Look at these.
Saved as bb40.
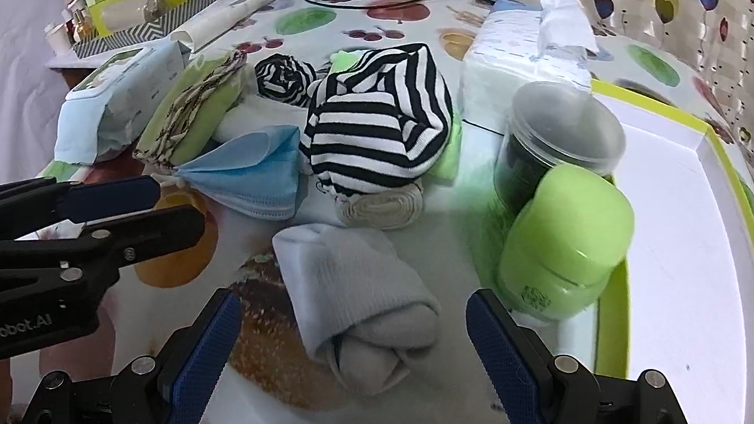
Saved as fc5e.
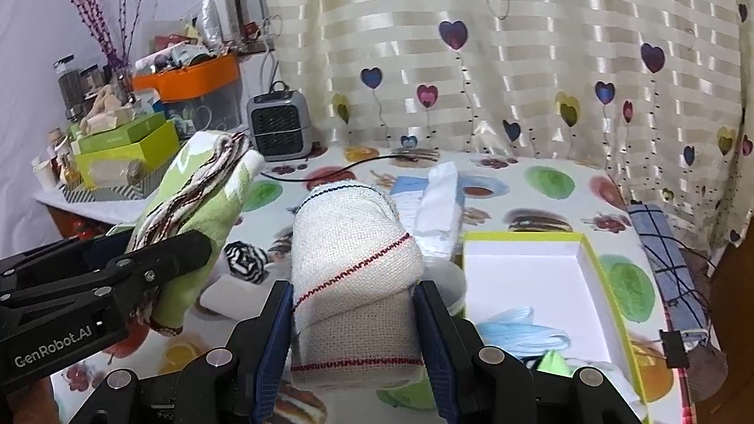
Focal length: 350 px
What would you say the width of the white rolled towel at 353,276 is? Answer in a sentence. The width of the white rolled towel at 353,276 is 4.1 cm.
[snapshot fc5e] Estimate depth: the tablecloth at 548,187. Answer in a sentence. The z-distance from the camera to the tablecloth at 548,187 is 48.2 cm.
